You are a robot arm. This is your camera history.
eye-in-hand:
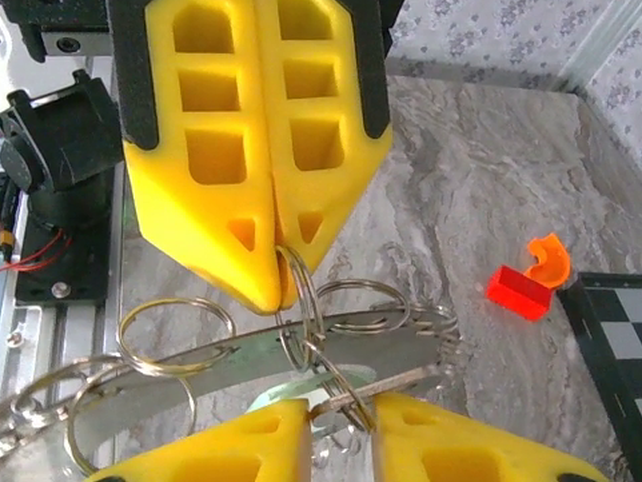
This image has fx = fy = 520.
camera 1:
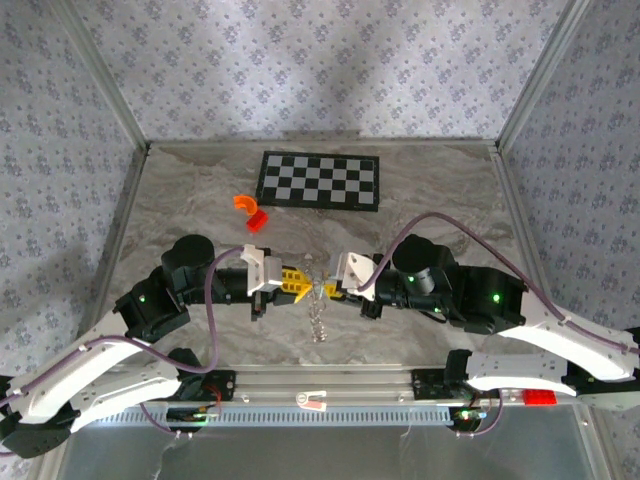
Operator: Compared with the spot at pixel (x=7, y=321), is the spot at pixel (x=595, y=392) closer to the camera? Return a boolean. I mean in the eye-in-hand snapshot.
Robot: False
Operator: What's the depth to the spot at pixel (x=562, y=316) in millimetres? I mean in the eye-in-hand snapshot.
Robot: Approx. 570 mm
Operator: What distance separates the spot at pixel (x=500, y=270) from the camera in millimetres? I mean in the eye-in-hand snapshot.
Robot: Approx. 549 mm
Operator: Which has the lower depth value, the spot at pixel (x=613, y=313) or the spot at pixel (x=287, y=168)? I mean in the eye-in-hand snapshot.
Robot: The spot at pixel (x=287, y=168)
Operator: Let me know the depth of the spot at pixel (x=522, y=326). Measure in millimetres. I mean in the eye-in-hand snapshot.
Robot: Approx. 549 mm
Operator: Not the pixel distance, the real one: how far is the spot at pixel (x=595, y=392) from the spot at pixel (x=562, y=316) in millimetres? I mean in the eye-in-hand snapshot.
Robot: Approx. 86 mm
